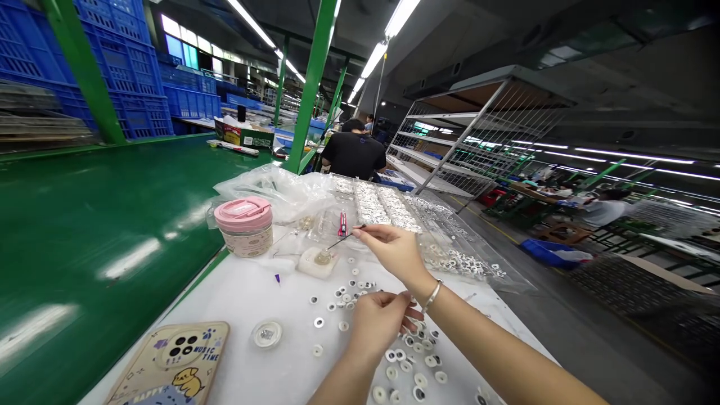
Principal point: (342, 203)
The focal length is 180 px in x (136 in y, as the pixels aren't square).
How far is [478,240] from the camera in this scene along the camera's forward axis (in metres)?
0.67

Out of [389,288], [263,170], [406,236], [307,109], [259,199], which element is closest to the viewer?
[406,236]

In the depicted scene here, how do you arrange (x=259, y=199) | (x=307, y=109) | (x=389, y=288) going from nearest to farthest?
(x=259, y=199), (x=389, y=288), (x=307, y=109)

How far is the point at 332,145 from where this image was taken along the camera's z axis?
1181 millimetres

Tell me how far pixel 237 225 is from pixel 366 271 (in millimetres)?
279

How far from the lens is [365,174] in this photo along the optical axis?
1.33 m

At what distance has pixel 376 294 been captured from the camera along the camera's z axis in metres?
0.26

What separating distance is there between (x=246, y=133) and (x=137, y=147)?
0.49 m

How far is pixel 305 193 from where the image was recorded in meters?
0.45

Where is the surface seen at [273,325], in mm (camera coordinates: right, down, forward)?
(-94, 219, 240)

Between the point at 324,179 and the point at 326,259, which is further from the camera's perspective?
the point at 324,179

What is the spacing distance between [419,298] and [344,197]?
456 mm

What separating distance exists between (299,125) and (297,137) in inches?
2.01

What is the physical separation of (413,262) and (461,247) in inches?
19.74

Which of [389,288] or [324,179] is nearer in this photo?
[389,288]

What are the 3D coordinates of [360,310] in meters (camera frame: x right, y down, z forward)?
(0.025, 0.191, 0.240)

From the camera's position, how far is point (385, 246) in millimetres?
240

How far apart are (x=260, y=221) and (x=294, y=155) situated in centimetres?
50.4

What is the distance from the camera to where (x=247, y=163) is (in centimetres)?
112.1

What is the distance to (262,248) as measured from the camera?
13.18 inches

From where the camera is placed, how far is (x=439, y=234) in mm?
618

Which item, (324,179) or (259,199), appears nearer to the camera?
(259,199)

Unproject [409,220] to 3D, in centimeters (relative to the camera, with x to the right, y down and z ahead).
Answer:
(21.3, 6.9, 56.3)
